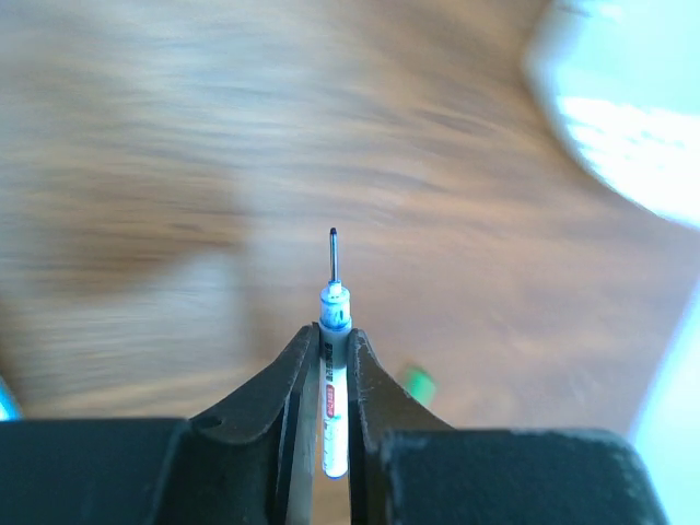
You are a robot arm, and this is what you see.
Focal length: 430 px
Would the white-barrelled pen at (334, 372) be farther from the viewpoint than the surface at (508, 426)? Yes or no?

no

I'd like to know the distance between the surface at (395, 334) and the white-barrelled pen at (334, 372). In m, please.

I'd say 0.120 m.

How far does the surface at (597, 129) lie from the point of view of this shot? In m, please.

Close to 0.227 m.

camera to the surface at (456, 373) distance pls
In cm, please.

It's 30.5 cm away.

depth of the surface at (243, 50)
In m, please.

Depth: 0.157 m.

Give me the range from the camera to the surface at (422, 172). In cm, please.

Looks like 22.3 cm.

